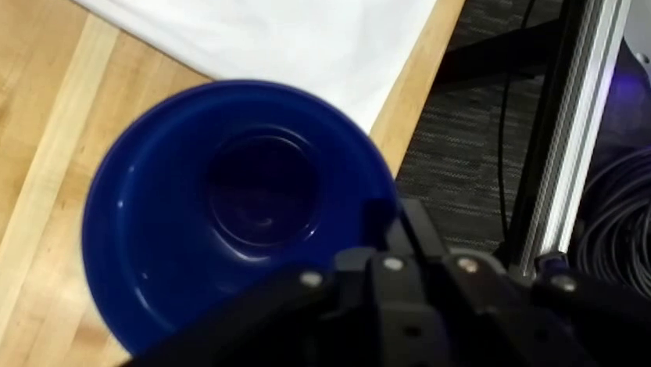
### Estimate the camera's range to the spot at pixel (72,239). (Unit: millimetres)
457

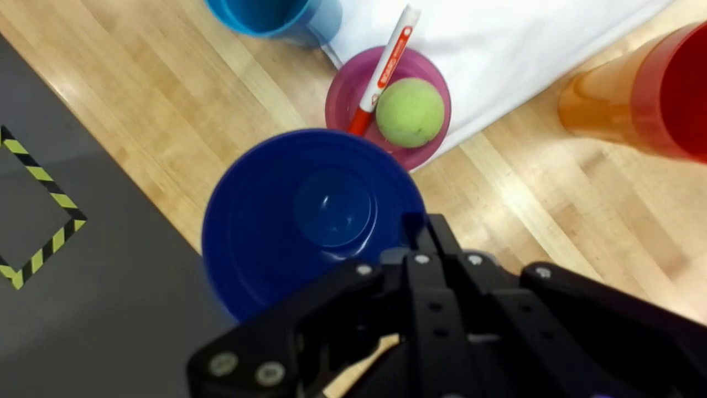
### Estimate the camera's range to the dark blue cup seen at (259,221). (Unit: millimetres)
202

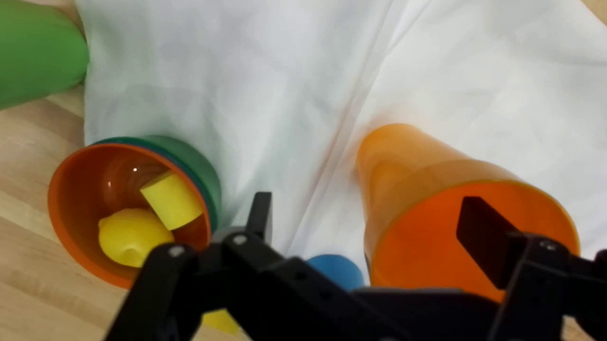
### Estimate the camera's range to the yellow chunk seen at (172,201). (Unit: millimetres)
245

